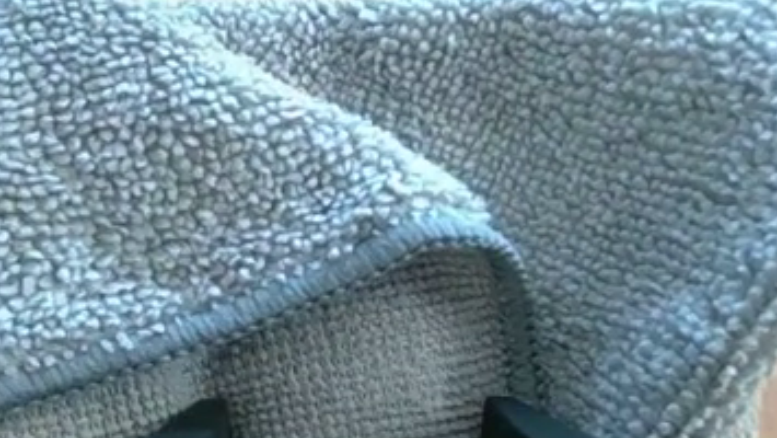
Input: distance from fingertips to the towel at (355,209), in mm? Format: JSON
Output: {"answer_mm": 35}
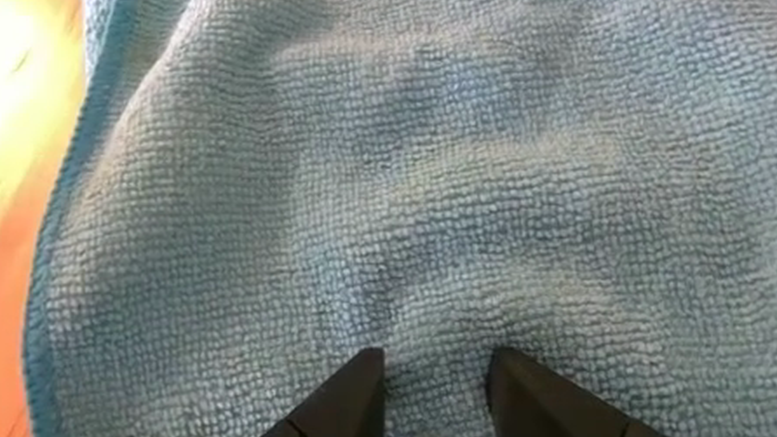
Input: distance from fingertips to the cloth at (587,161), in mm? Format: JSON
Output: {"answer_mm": 50}
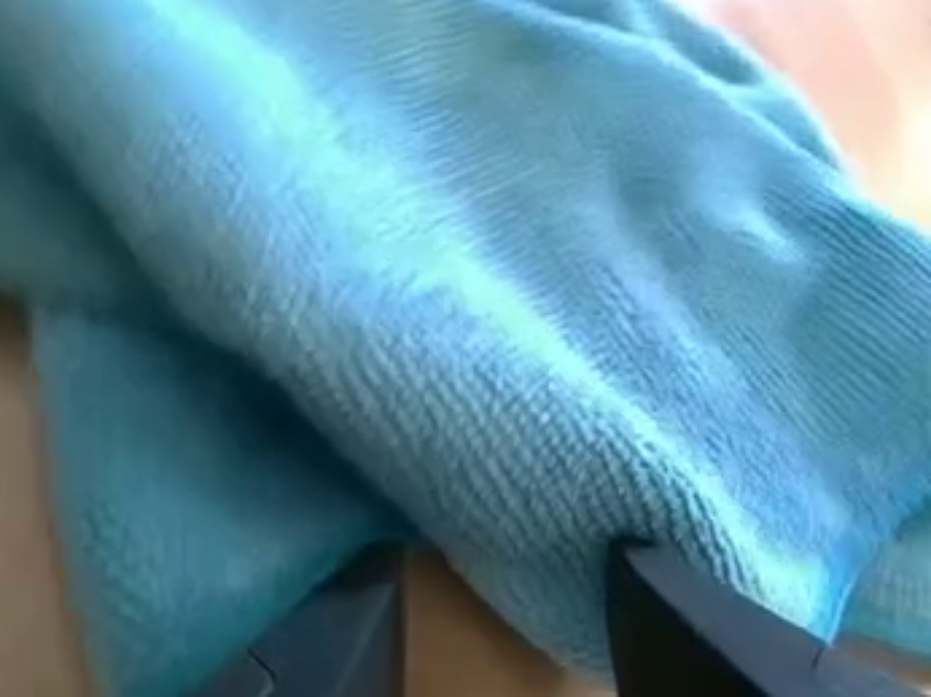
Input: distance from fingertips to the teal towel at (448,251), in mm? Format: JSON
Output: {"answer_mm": 48}
